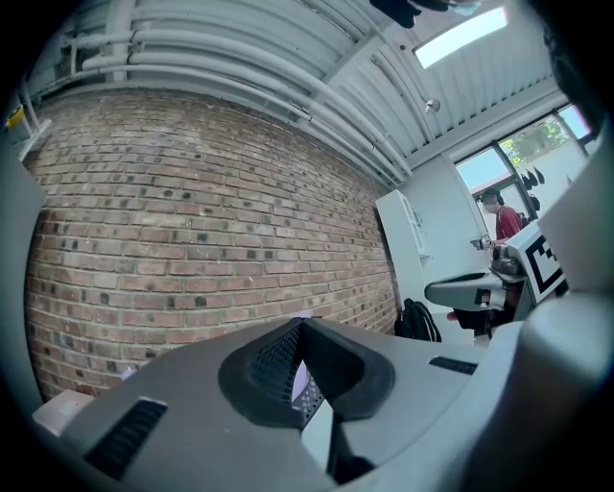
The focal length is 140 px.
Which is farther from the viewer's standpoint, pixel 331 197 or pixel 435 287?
pixel 331 197

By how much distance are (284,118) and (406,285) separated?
190.1 cm

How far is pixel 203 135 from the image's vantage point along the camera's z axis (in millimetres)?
585

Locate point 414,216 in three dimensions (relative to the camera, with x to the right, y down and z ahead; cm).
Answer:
(127.0, -34.0, 143.9)

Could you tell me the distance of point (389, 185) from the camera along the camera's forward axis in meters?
2.317

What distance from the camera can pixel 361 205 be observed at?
4.419 ft

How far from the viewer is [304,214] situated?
84.1cm

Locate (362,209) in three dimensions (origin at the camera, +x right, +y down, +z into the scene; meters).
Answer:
(0.546, -0.358, 1.328)

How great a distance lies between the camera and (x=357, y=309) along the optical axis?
87.0cm

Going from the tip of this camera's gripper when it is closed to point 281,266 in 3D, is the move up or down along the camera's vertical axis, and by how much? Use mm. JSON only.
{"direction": "down", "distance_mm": 42}

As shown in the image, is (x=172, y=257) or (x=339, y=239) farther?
(x=339, y=239)

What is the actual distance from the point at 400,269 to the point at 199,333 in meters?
1.481

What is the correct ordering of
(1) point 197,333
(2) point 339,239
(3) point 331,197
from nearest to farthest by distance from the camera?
(1) point 197,333, (2) point 339,239, (3) point 331,197

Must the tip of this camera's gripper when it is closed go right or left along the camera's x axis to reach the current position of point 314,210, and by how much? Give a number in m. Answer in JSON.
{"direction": "right", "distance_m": 0.045}

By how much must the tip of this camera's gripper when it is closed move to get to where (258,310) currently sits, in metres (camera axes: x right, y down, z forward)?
(-0.196, 0.205, 0.423)

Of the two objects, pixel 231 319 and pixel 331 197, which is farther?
pixel 331 197

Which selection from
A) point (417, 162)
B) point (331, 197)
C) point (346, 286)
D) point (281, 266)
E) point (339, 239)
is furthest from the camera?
point (417, 162)

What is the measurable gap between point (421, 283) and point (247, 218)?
1388 millimetres

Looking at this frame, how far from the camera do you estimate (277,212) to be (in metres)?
0.729

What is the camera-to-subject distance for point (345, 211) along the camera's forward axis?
1.127m

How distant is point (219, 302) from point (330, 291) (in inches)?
21.89

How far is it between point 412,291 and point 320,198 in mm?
1117

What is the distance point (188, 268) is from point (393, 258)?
4.921 ft

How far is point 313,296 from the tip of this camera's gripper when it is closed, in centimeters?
62.9

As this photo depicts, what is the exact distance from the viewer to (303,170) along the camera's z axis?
973mm

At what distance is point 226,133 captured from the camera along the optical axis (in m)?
0.679

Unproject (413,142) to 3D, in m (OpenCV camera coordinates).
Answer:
(1.736, -1.658, 1.709)
